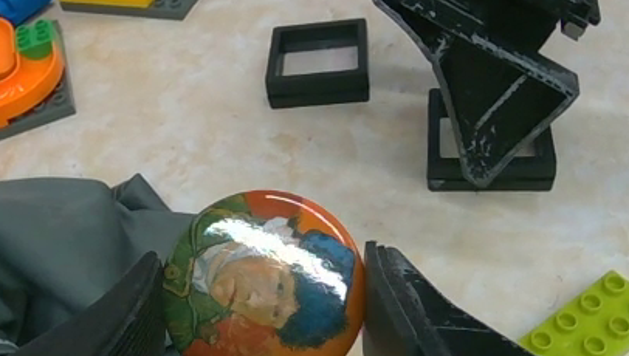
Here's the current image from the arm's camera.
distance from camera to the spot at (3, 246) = 12.7in
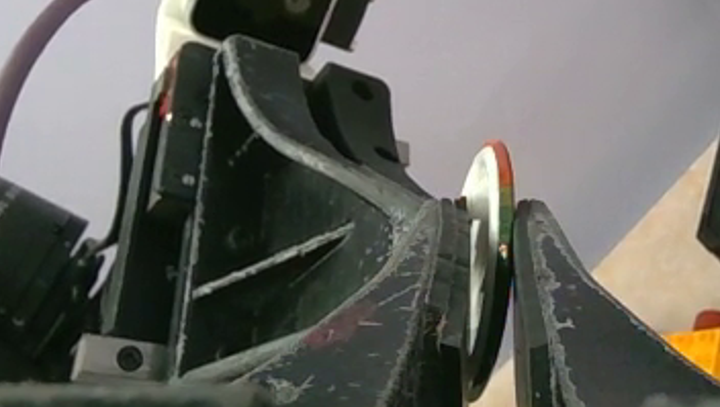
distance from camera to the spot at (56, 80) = 25.0in
